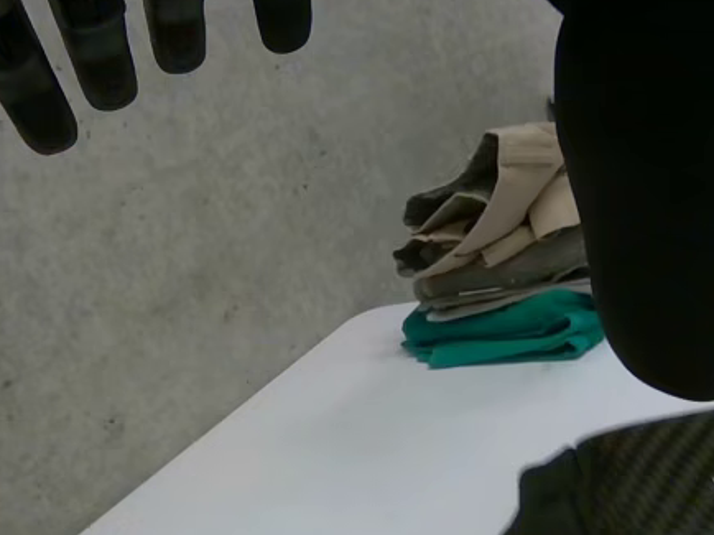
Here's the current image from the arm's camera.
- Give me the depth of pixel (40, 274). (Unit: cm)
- 63.3 centimeters
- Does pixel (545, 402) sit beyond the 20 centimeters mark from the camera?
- Yes
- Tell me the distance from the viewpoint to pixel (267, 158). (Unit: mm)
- 911 millimeters
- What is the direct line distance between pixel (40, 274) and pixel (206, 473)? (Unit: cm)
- 26.5 centimeters
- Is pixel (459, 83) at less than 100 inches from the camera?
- Yes
